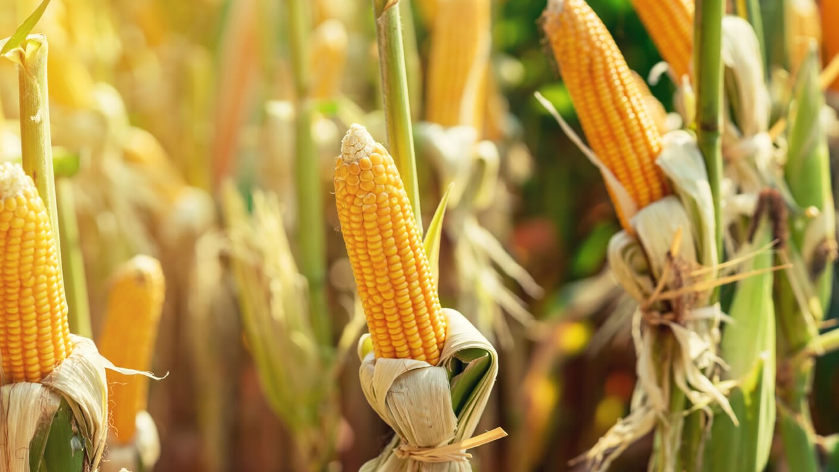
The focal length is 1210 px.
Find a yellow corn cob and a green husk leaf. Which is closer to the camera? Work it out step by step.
Yellow corn cob: pixel (387, 252), depth ~ 60.8 cm
Green husk leaf: pixel (811, 170), depth ~ 83.1 cm
Depths: 60.8 < 83.1
Closer to the camera: yellow corn cob
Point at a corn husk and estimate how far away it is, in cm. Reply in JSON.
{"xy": [666, 305], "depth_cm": 74.2}
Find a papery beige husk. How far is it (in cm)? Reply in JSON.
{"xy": [425, 400], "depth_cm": 62.7}
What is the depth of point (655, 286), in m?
0.74
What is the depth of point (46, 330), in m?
0.61
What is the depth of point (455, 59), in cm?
102.2
